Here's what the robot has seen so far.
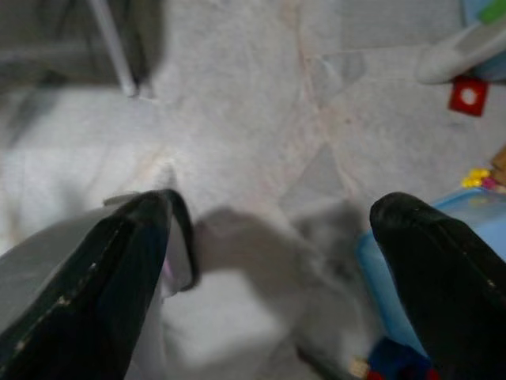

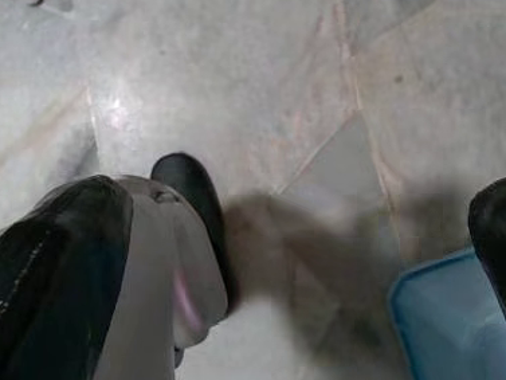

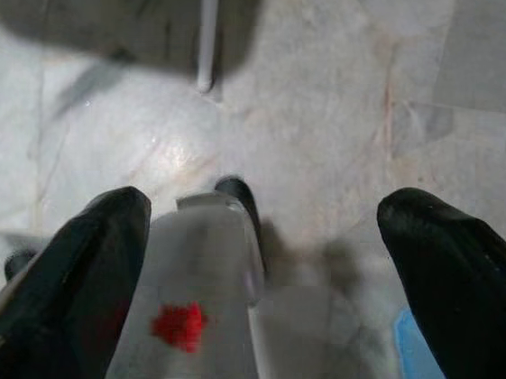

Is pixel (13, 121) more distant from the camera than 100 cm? no
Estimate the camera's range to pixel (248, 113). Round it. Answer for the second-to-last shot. approx. 60 cm
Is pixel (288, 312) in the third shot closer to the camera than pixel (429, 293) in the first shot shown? no
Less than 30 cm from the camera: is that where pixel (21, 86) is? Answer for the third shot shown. no
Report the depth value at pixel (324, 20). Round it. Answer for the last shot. approx. 62 cm
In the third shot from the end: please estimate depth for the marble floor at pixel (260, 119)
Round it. approx. 61 cm
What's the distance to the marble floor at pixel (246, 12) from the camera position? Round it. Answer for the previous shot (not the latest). approx. 59 cm
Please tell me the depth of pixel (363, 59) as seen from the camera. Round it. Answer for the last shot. approx. 63 cm
